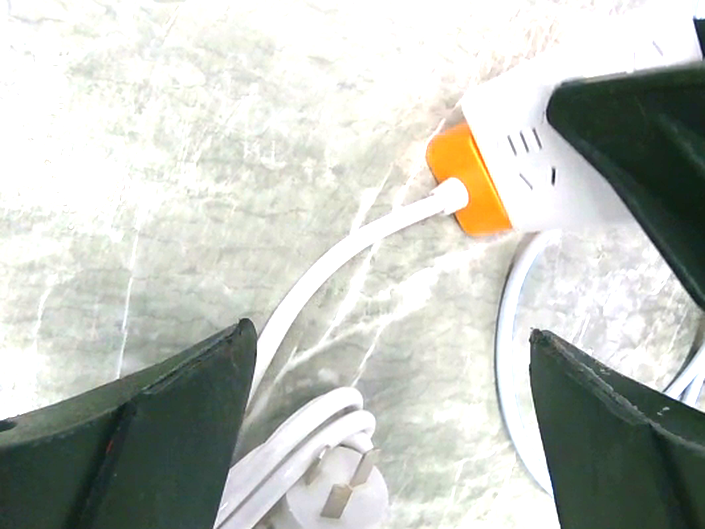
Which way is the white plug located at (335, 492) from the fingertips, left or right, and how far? 0.018 m left
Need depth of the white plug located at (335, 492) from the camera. 0.168 m
